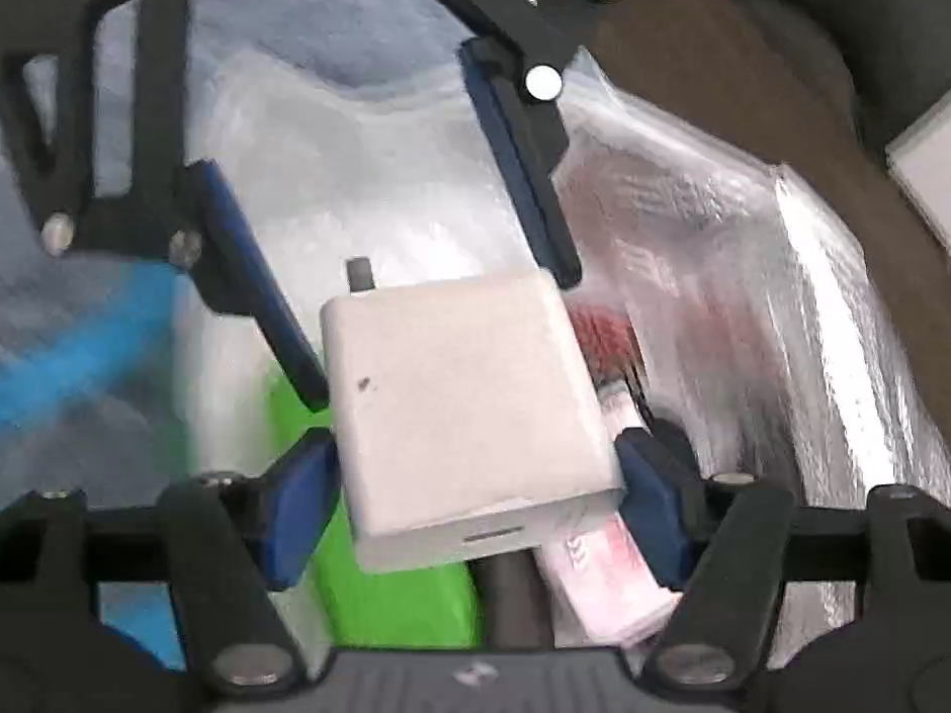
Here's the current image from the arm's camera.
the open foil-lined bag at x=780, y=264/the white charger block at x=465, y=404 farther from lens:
the open foil-lined bag
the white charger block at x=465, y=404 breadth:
4.5 cm
